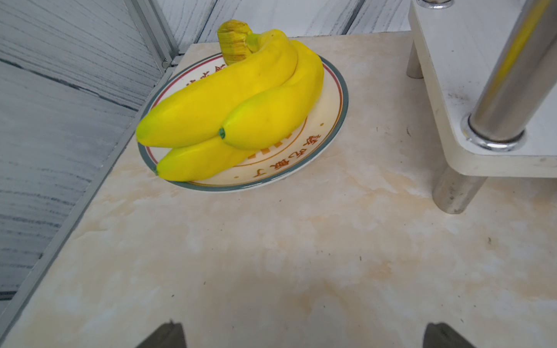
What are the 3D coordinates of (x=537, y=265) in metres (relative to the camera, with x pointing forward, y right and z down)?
(0.149, 0.162, 0.053)

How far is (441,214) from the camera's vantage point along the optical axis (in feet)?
0.58

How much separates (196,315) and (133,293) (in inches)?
1.98

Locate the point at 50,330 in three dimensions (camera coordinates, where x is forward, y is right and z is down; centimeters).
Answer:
(17.6, -14.9, 9.6)

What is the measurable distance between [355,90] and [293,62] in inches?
3.58

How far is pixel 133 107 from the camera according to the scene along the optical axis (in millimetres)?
366

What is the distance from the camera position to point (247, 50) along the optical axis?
10.81 inches

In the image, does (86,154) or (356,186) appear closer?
(356,186)

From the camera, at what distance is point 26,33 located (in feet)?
0.88

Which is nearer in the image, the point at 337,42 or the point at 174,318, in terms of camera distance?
the point at 174,318

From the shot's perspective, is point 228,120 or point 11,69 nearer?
point 228,120

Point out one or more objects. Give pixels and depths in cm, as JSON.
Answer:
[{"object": "tabletop", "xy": [297, 259], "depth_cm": 17.6}]

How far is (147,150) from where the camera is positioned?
0.22m

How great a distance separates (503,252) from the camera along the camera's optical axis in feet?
0.51

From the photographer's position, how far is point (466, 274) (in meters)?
0.15

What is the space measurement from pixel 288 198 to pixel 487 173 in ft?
0.42

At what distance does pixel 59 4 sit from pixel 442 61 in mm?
370

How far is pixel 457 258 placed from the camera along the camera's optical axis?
0.16 m
